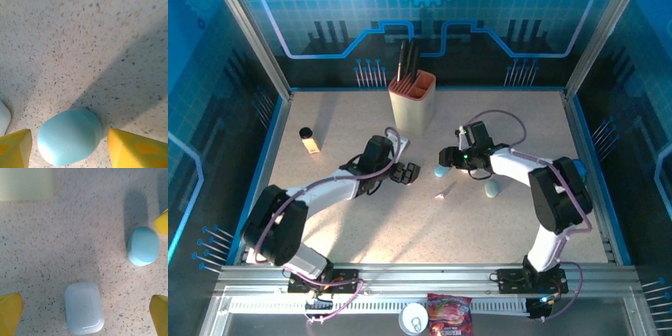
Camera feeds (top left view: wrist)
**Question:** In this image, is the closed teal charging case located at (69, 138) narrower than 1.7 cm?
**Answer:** No

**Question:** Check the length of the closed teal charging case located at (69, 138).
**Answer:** 6.0 cm, roughly.

